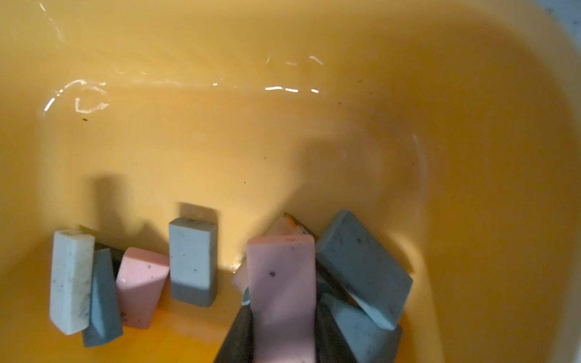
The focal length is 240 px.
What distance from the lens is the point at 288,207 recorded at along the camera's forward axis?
128 mm

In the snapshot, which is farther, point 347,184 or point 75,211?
point 75,211

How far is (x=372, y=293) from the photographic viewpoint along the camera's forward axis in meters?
0.105

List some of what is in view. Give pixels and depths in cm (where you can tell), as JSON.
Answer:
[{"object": "pink eraser", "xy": [283, 270], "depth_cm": 8.6}, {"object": "box", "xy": [266, 30]}]

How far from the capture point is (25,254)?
0.459ft

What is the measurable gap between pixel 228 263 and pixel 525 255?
0.409 feet

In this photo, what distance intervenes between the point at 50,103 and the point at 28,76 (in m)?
0.021

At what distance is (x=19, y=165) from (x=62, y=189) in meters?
0.024

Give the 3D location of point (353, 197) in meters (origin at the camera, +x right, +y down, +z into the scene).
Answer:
(0.031, 0.007, 0.122)

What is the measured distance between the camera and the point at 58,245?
0.383 ft

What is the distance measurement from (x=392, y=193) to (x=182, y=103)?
117 mm

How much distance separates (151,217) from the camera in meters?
0.142

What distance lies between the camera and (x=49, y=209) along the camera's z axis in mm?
147

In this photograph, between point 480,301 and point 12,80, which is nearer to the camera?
point 480,301

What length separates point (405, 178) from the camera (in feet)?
0.383

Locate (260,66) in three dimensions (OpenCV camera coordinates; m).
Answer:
(-0.013, -0.046, 0.102)

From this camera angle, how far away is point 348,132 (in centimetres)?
11.7

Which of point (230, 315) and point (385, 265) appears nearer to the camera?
point (385, 265)
